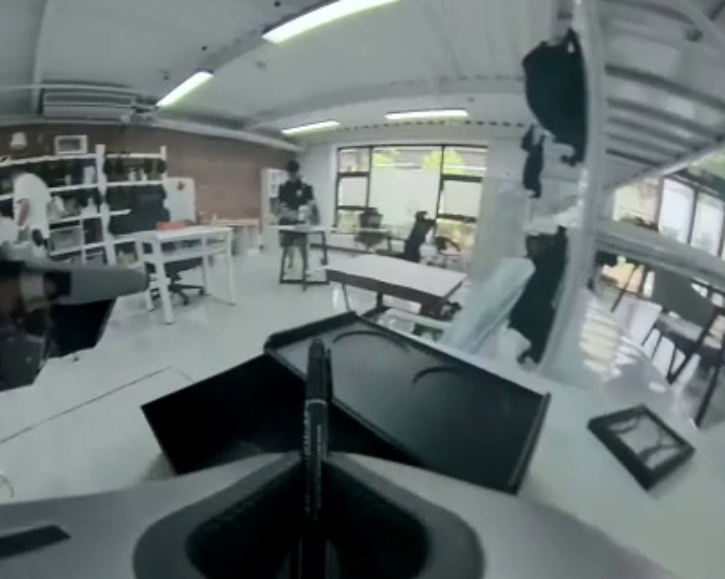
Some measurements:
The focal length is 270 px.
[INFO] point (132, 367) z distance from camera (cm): 139.2
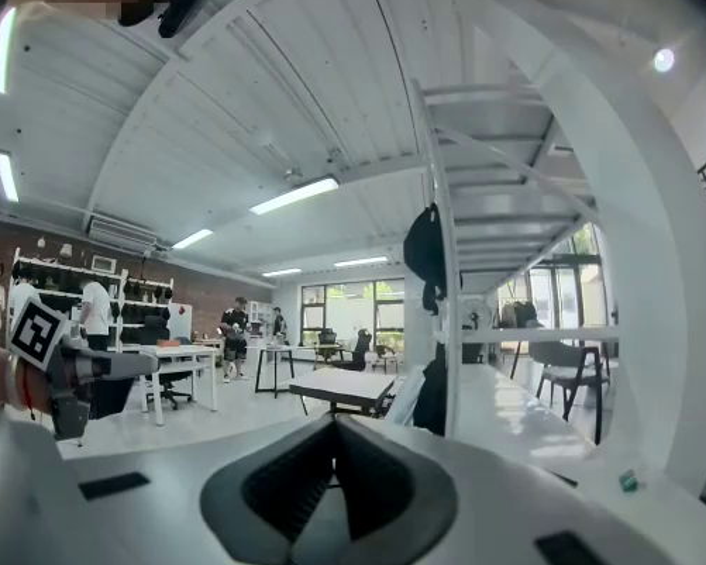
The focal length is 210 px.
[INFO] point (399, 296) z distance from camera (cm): 498.1
